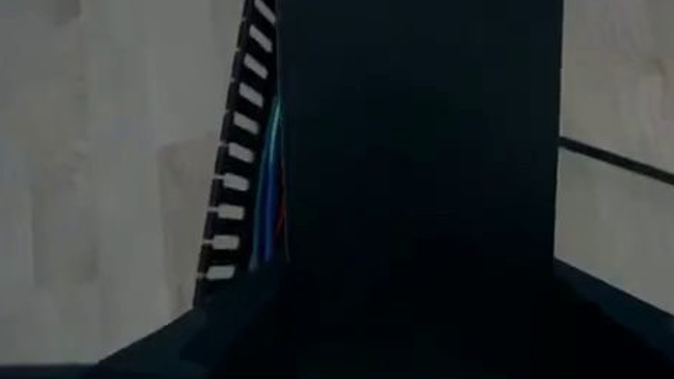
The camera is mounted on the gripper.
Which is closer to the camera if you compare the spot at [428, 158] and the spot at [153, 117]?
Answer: the spot at [428, 158]
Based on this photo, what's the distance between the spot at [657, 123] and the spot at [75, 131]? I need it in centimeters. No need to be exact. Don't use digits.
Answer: thirty-two centimetres
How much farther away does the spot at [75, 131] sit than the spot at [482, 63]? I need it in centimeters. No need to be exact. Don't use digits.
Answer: twenty-two centimetres
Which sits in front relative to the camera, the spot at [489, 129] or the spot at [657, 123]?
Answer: the spot at [489, 129]
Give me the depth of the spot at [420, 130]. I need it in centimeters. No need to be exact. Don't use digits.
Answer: eight centimetres
